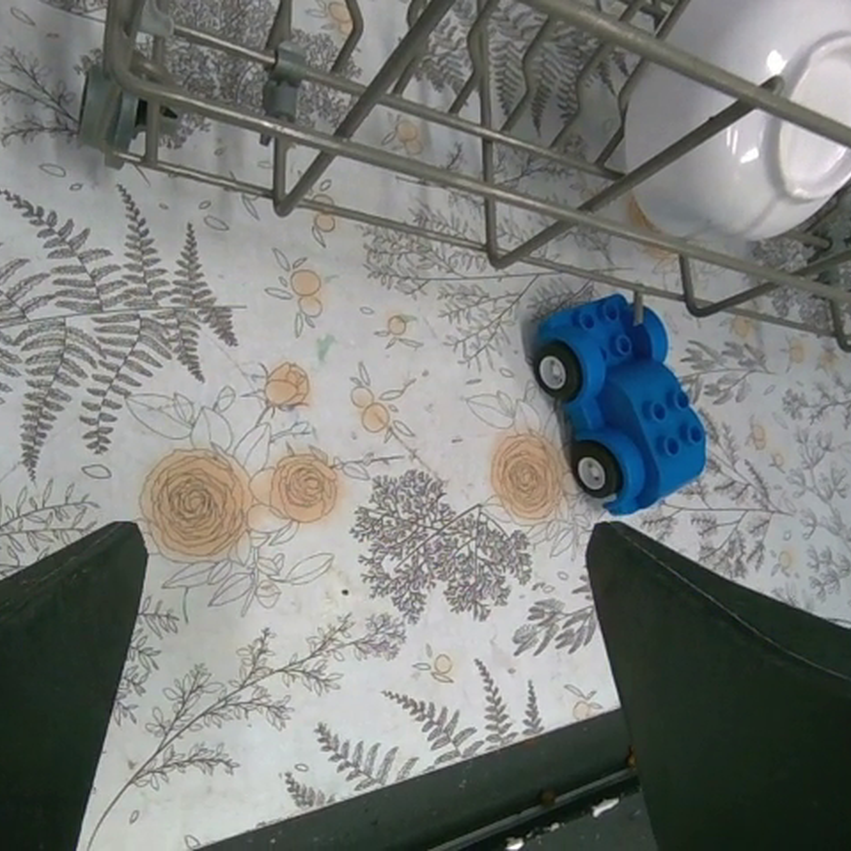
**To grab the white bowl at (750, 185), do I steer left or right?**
The white bowl at (750, 185)? right.

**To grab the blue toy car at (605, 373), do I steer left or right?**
The blue toy car at (605, 373)? right.

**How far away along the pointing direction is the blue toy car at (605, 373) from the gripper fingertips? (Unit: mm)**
155mm.

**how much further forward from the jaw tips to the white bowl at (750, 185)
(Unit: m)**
Approx. 0.179m.

